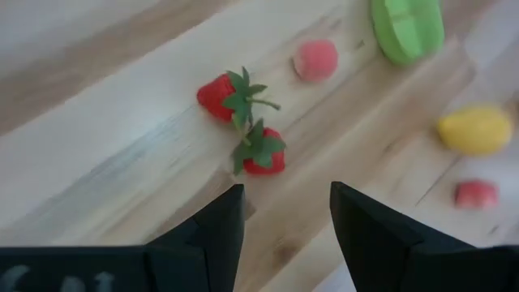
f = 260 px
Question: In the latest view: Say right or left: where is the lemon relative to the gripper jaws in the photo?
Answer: right

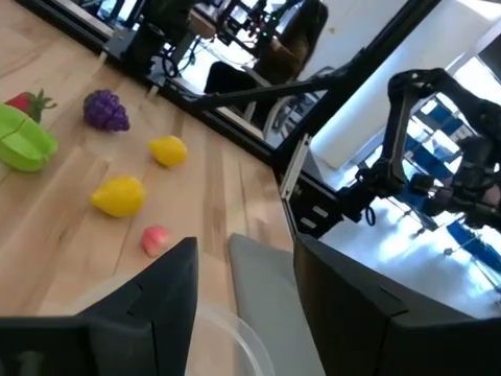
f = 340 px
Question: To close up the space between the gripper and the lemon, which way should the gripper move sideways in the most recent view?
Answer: left

